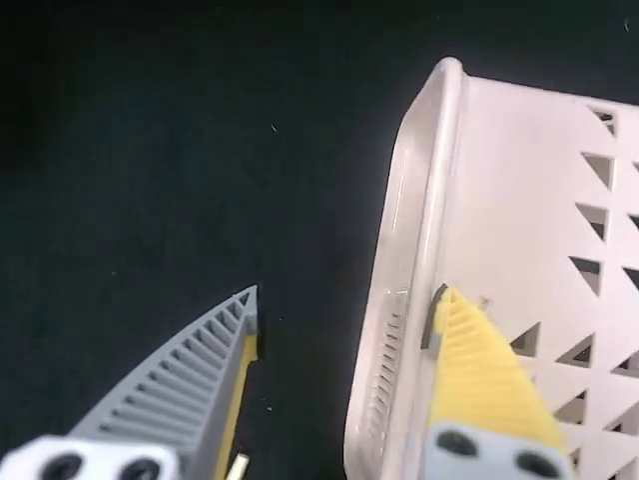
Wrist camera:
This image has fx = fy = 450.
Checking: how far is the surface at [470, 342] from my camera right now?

Roughly 10.6 centimetres from the viewpoint.

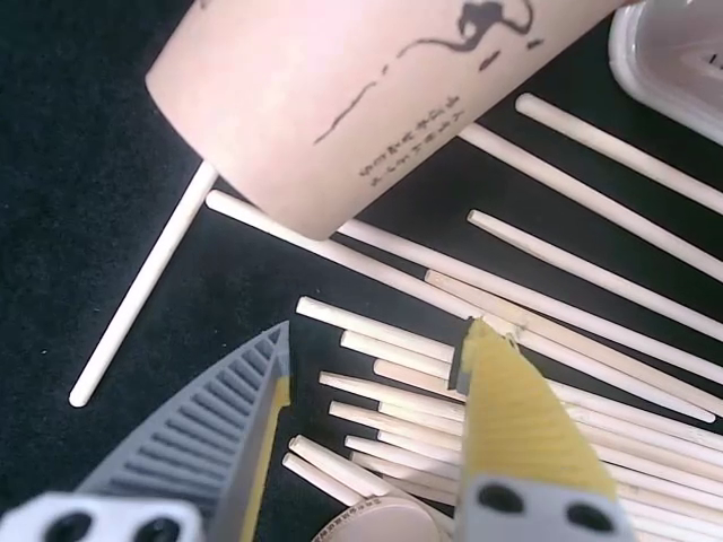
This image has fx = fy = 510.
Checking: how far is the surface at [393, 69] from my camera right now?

Roughly 8.1 centimetres from the viewpoint.

